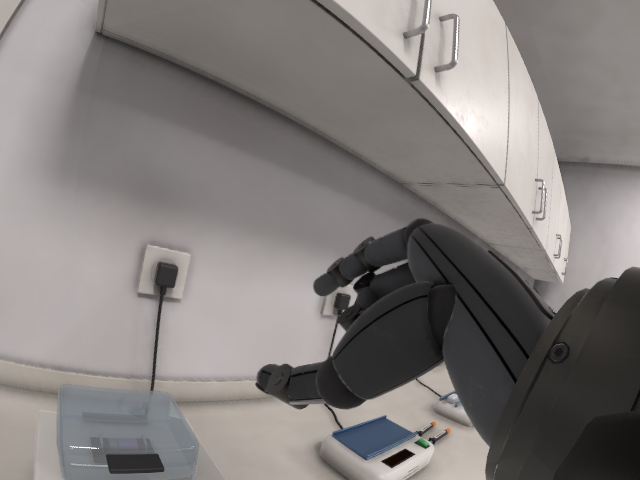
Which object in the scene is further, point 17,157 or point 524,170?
point 524,170

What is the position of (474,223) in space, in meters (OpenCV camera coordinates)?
(0.605, -0.065, 1.122)

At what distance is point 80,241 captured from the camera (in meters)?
0.397

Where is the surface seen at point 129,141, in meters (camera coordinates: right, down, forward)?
(-0.313, -0.162, 0.431)

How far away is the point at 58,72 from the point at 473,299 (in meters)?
0.595

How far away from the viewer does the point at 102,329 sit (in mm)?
429

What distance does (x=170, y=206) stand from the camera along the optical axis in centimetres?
49.4

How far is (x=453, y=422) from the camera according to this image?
687mm

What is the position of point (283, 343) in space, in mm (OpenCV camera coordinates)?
(-84, 237, 687)

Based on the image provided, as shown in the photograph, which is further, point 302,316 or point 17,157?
point 302,316

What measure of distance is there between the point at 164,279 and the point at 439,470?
61.8cm

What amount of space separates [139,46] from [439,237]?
56.4 centimetres

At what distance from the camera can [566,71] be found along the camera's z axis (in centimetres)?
141.8

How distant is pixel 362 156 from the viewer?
756mm

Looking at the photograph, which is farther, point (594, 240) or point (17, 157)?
point (594, 240)

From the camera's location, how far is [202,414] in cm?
50.9

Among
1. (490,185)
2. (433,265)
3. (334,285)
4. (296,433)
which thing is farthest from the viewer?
(490,185)

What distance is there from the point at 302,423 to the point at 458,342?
63.5 centimetres

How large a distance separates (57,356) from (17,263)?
6.70 inches

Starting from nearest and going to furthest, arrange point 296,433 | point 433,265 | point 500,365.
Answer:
point 500,365, point 433,265, point 296,433

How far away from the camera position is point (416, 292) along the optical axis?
0.079 meters

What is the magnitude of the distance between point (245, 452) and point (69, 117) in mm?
618

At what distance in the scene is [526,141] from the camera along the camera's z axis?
2.637ft
